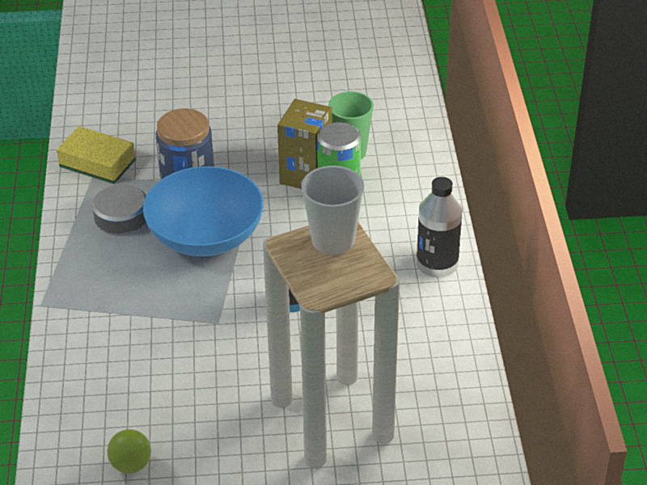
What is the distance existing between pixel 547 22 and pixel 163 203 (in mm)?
1918

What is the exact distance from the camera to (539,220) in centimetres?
209.3

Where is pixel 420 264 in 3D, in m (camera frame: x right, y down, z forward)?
(0.143, 0.033, 2.154)

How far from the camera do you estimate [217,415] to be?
195.7 centimetres

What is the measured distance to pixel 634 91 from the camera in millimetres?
3053

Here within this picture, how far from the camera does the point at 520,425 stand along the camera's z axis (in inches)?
92.19

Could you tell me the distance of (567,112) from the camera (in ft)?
11.760

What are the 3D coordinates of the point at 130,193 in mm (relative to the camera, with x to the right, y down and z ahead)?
(-297, -75, 2241)

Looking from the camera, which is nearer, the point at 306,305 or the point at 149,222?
the point at 306,305

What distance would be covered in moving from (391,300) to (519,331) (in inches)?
23.99

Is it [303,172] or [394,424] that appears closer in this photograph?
[394,424]

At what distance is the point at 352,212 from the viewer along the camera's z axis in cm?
172.1

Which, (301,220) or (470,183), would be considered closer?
(301,220)

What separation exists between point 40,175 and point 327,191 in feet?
5.874

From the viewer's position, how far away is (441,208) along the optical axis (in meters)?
2.073

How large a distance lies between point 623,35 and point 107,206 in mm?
1247

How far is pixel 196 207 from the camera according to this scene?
225.5 cm
